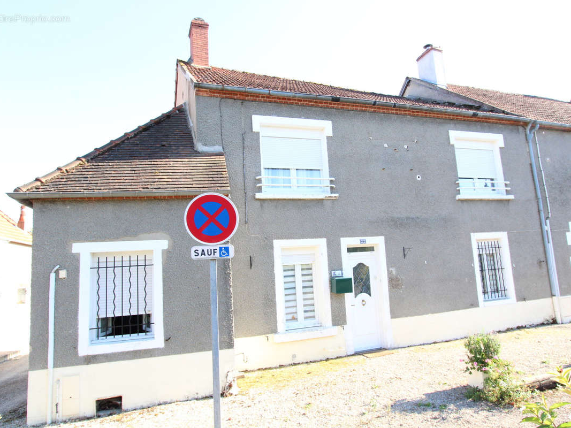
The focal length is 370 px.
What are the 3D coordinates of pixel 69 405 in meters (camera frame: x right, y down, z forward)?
(-3.20, 2.84, 5.66)

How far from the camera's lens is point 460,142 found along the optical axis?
9891 millimetres

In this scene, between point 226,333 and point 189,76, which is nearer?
point 226,333

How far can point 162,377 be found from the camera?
599cm

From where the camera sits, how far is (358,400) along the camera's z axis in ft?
17.6

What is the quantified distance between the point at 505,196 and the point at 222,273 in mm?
7841

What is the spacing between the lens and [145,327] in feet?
20.9

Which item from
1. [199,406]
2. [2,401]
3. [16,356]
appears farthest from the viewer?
[16,356]

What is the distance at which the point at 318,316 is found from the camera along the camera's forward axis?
795cm

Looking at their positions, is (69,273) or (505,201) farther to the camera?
(505,201)

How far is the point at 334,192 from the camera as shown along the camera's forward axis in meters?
8.40

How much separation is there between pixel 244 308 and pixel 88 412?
114 inches

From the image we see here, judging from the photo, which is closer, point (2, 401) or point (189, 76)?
point (2, 401)

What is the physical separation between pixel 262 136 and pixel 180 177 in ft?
7.58

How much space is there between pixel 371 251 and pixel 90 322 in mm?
5732

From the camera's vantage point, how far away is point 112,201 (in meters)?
6.36

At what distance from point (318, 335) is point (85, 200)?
16.3ft

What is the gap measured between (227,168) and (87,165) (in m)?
2.54

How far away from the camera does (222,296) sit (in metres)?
6.37

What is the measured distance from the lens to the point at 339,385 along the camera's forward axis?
601 centimetres

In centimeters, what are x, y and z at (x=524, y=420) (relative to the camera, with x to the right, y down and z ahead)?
(161, 140, 248)

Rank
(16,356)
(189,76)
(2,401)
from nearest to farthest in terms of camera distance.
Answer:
1. (2,401)
2. (189,76)
3. (16,356)

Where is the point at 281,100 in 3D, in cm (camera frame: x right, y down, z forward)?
(-9, -254, 840)
